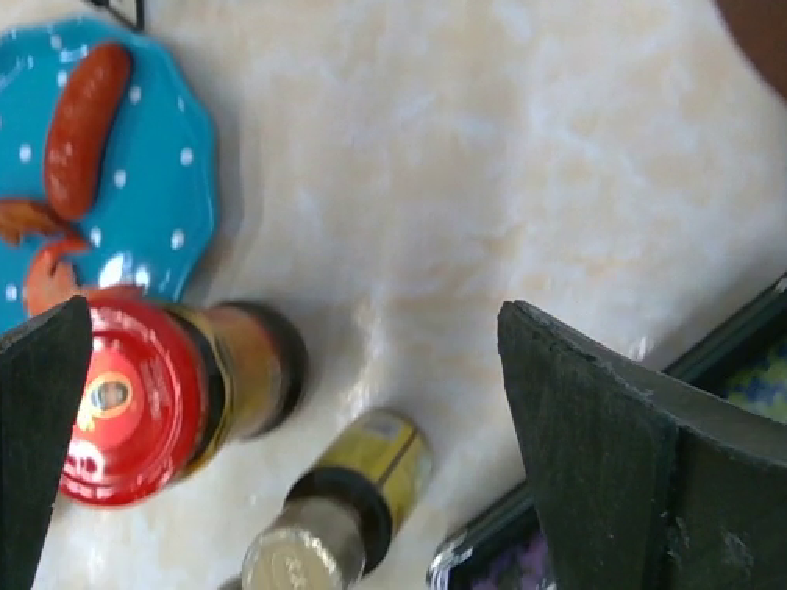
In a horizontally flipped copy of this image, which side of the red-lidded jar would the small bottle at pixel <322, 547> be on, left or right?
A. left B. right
A. left

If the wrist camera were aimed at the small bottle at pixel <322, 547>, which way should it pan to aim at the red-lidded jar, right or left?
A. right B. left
B. left

